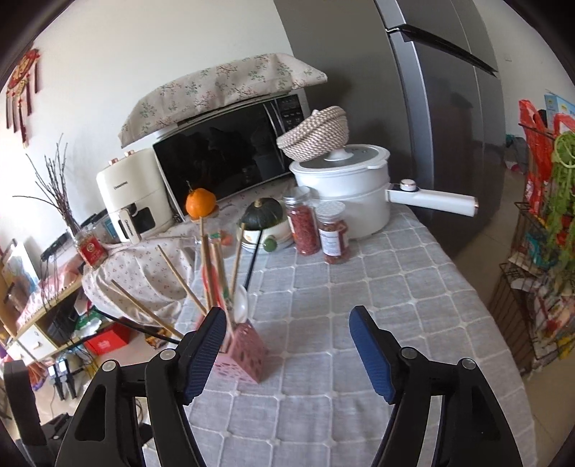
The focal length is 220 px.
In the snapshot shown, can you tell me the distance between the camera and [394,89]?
16.14 inches

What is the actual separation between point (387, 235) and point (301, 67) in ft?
1.687

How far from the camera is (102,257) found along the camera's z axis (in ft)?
1.933

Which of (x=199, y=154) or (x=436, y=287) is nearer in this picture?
(x=436, y=287)

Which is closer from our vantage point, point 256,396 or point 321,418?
point 321,418

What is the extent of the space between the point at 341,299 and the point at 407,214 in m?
0.313

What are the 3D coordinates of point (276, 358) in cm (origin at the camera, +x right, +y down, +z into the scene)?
(-2.0, 16.4, 31.6)

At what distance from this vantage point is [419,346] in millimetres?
259

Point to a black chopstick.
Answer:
(251,269)

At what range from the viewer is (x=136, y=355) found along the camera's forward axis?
2.429 ft

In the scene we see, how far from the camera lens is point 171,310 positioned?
684mm

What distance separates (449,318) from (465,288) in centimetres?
7.6

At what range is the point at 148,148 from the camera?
559mm

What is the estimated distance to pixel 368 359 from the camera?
83 millimetres

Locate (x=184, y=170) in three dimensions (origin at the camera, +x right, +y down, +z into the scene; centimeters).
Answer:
(-29.0, -22.6, 53.3)

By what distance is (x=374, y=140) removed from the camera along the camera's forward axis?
23.36 inches

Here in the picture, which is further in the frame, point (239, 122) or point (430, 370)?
point (239, 122)

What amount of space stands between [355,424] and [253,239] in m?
0.428

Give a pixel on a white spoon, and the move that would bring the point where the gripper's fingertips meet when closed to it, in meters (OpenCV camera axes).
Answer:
(240,305), offset (-0.058, 0.026, 0.121)
